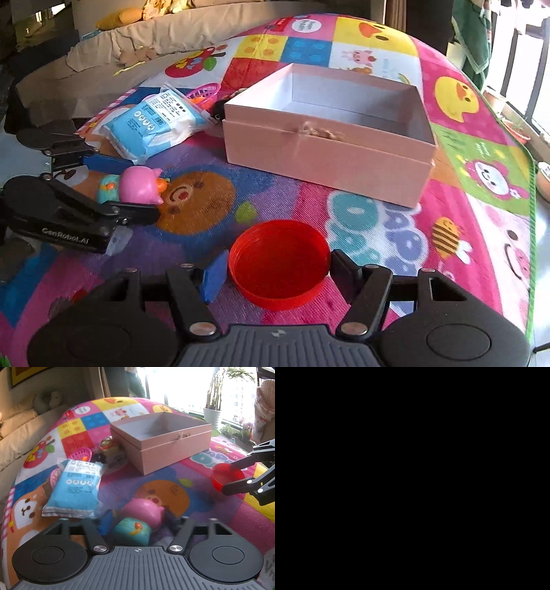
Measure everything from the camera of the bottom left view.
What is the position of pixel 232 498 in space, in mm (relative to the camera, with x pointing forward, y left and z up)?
(166, -151, -31)

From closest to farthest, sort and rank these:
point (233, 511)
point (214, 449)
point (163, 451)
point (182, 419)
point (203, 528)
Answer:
point (203, 528) < point (233, 511) < point (163, 451) < point (214, 449) < point (182, 419)

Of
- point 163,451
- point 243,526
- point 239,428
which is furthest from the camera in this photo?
point 239,428

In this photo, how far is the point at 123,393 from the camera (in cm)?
102.5

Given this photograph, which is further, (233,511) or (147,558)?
(233,511)

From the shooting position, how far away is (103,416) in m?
0.463

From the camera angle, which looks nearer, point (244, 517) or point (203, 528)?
point (203, 528)

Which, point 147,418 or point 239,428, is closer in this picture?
point 147,418

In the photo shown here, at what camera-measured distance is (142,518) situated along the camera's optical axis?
0.122 meters

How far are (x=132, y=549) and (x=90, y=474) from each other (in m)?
0.151

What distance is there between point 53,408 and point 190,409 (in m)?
2.328

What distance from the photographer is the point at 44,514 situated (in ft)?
0.431

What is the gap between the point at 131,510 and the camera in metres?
0.129

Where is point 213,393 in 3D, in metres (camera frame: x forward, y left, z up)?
(1.231, -1.025, 1.187)

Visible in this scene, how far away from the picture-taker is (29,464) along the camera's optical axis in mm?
300

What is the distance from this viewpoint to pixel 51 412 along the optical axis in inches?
34.10

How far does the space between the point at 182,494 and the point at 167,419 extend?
11.57 inches

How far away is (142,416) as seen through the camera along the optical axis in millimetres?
356

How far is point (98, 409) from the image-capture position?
48.7 cm

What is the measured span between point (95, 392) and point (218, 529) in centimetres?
101.7

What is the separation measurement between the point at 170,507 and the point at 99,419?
43.6 cm

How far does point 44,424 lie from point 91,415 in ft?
2.703

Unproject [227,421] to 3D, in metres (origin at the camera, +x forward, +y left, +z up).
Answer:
(1.415, -1.298, 0.862)
